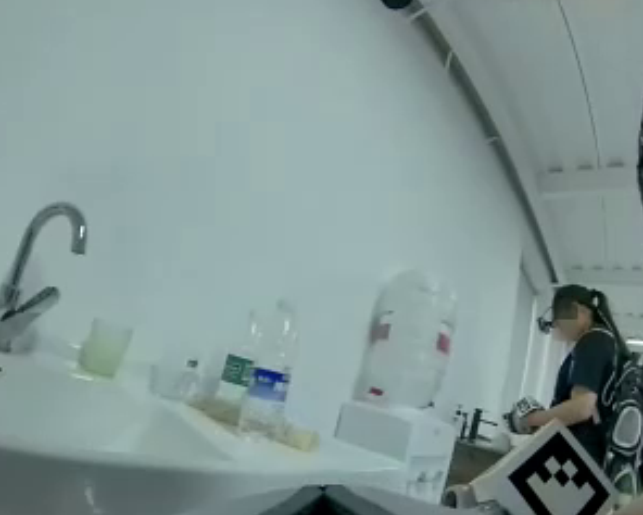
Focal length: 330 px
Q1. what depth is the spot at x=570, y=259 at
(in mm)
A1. 3311 mm.

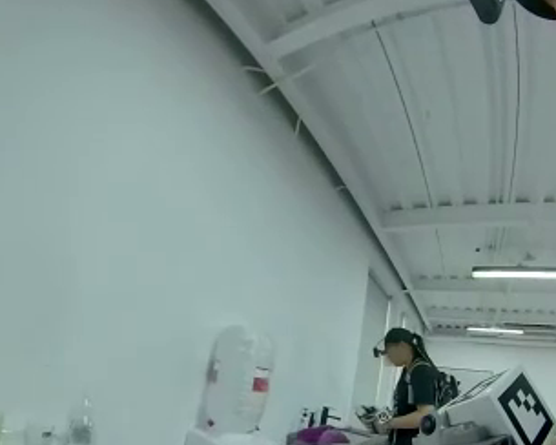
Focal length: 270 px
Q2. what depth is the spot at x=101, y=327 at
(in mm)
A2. 825 mm.

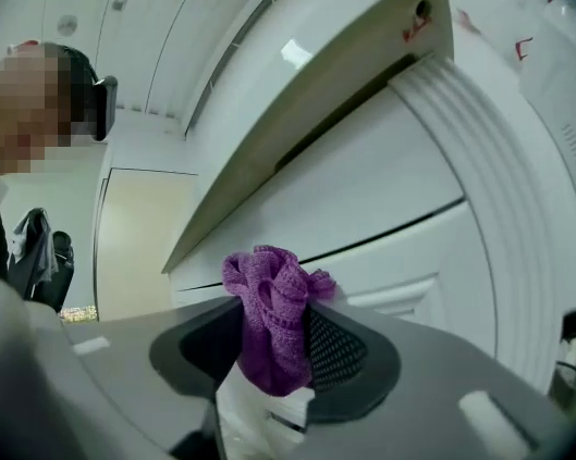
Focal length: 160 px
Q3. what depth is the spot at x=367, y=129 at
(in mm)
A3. 101 mm.

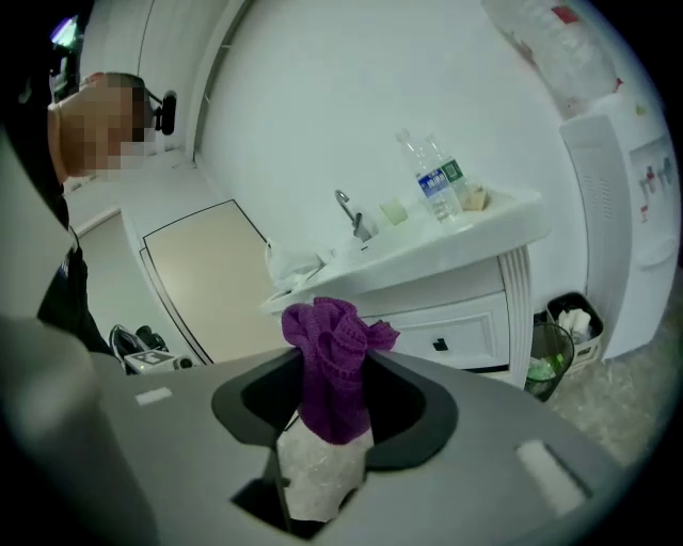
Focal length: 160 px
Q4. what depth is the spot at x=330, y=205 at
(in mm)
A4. 849 mm.

